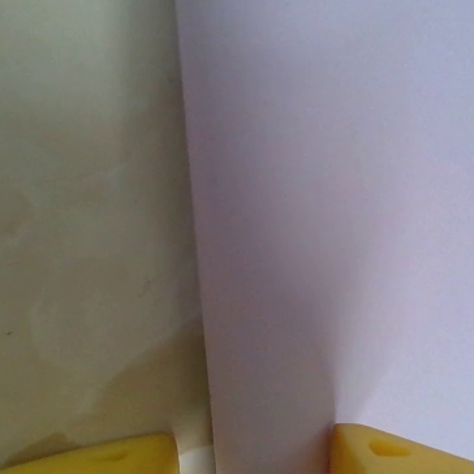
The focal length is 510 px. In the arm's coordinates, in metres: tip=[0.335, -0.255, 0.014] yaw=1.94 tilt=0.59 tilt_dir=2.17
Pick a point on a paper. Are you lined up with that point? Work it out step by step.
Paper: pixel (363, 81)
Where the gripper would land: (245, 447)
Gap right in the image ≈ 0.020 m
Gap up in the image ≈ 0.064 m
Image right, in the arm's axes = (cos(yaw), sin(yaw)) = (cos(1.94), sin(1.94)) = (-0.361, 0.933)
Image up, in the arm's axes = (-sin(yaw), cos(yaw)) = (-0.933, -0.361)
Move = gap right · image right + gap up · image up = 0.020 · (-0.361, 0.933) + 0.064 · (-0.933, -0.361) = (-0.067, -0.004) m
New position = tip + move = (0.335, -0.255) + (-0.067, -0.004) = (0.268, -0.259) m
Length of the move = √((-0.067)² + (-0.004)²) = 0.067 m
Lined up (within 0.02 m)? 0.067 ≥ 0.02, so no
